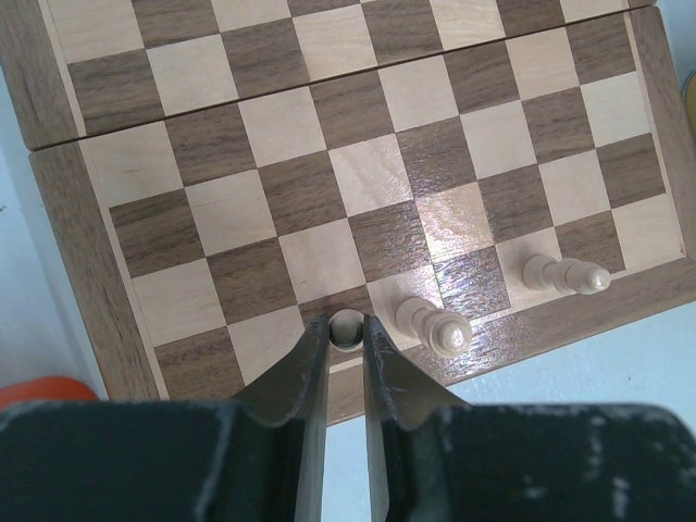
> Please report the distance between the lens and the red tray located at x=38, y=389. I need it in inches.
Somewhere near 6.9 inches.
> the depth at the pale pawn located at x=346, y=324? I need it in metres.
About 0.149 metres from the camera.
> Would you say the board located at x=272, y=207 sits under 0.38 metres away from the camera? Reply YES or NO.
YES
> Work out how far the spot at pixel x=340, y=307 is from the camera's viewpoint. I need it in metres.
It's 0.183 metres away.
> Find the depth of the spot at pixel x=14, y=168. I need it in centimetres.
18.7 centimetres, roughly.
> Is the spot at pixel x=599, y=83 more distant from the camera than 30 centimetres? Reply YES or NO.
NO
